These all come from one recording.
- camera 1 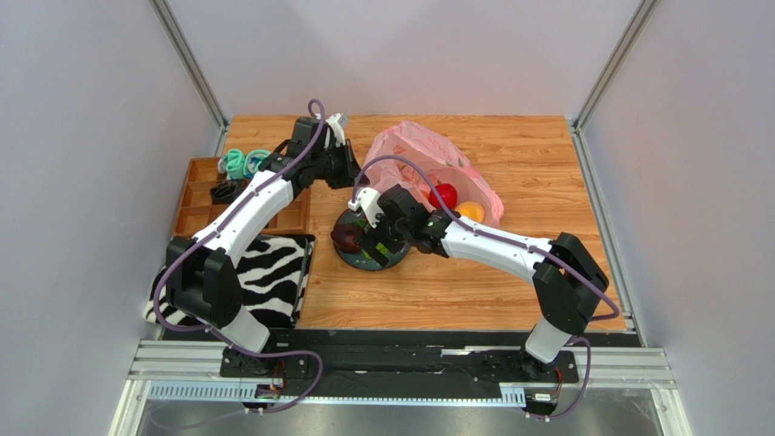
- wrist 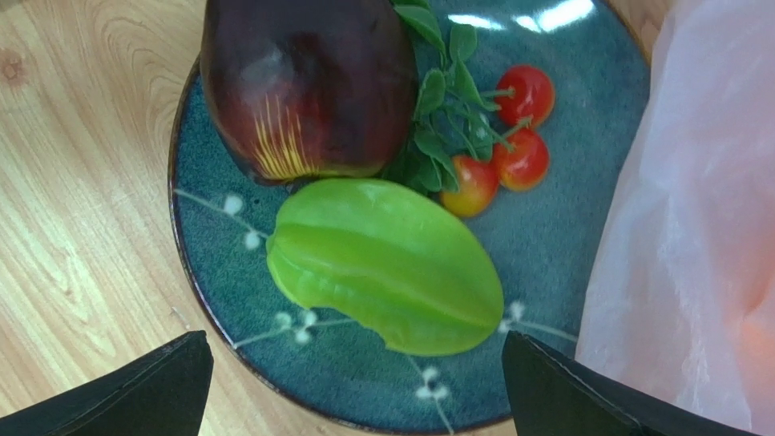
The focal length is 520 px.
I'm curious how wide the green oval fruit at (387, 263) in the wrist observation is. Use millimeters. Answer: 53 mm
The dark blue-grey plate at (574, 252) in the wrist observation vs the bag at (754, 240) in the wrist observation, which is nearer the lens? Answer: the bag
